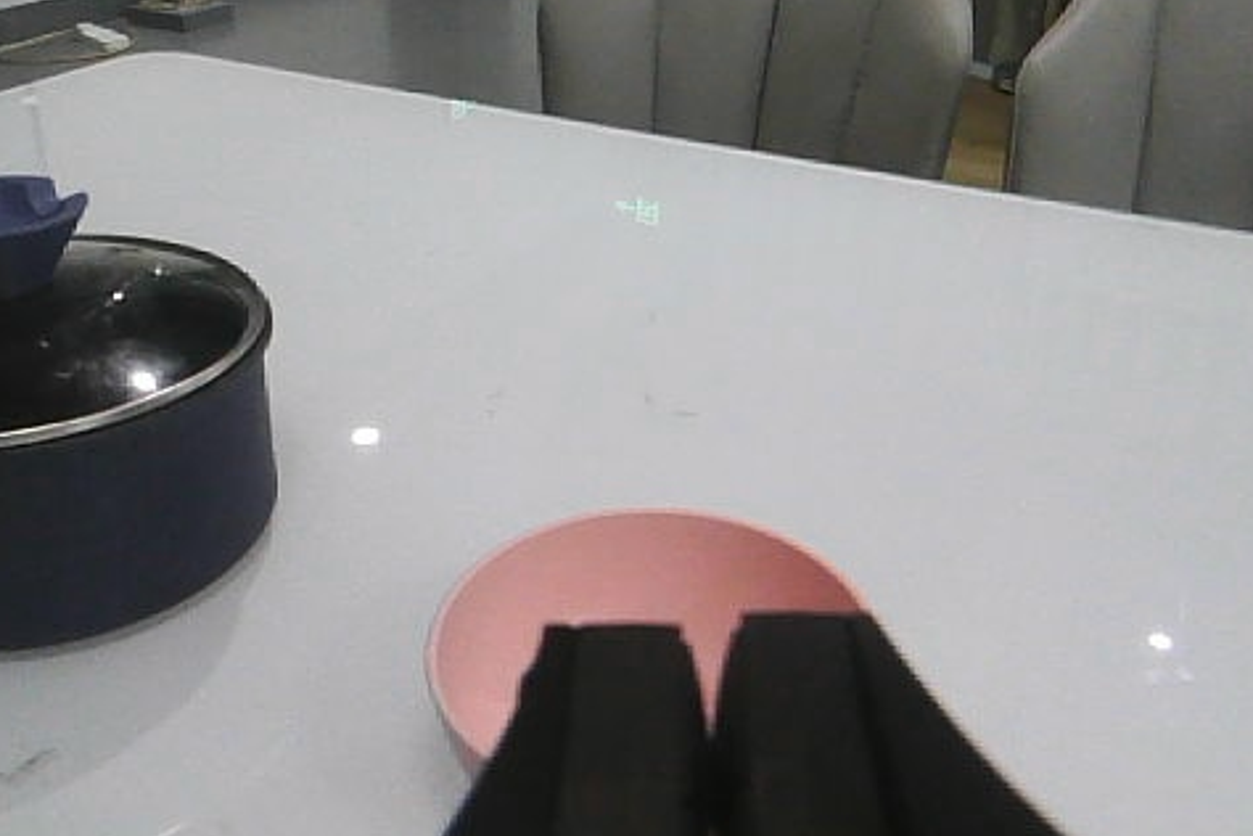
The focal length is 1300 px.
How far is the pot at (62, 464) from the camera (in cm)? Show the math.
Real size ≈ 15.6 cm
Edge pixels: (59, 199), (59, 641)
Size in pixels = 641 - 199 = 442 px
Distance from the camera = focal length × real size / size in pixels = 1300 × 15.6 / 442 = 45.9 cm
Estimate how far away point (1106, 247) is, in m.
0.829
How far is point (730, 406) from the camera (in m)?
0.631
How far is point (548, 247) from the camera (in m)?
0.797
